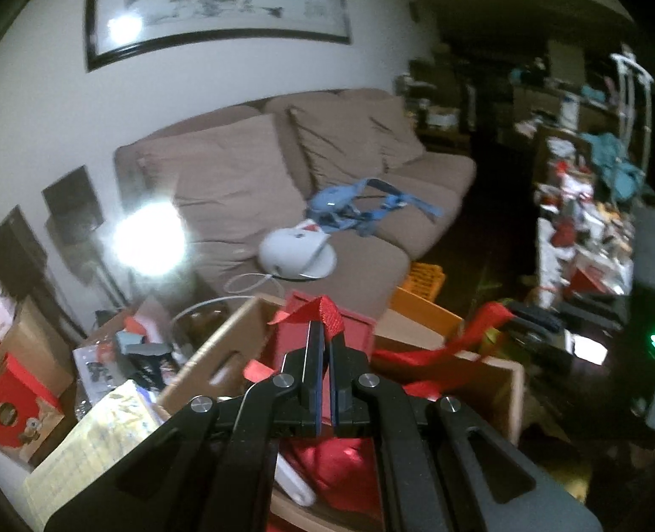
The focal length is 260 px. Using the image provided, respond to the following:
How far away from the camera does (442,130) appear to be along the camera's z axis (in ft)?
5.669

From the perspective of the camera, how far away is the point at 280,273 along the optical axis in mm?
732

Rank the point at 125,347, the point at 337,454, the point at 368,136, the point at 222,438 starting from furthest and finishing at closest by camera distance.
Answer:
the point at 368,136, the point at 125,347, the point at 337,454, the point at 222,438

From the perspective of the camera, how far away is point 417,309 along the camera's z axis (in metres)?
0.780

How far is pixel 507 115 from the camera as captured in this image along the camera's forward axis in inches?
97.70

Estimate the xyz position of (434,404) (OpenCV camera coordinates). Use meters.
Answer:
(0.033, 0.043, 0.068)

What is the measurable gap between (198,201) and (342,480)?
2.606 feet

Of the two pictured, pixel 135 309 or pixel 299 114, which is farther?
pixel 299 114

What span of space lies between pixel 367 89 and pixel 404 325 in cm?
158.0

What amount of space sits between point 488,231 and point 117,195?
2.063m

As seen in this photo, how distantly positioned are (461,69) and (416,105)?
189.7cm

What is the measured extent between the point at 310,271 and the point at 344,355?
0.639 metres

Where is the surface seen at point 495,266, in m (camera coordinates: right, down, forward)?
(0.931, 0.009, 1.238)

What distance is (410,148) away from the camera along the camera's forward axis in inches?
60.07

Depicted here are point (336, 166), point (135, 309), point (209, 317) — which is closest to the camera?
point (209, 317)

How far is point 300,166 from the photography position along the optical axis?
1110 millimetres

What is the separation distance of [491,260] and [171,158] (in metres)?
1.603

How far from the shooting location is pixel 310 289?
0.703 metres

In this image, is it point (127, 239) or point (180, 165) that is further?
point (180, 165)

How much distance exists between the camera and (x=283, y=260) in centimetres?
71.3

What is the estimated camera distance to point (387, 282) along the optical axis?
77.0 centimetres

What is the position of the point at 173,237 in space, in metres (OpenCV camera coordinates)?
(-0.329, -0.059, 0.489)

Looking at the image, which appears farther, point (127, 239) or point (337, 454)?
point (127, 239)
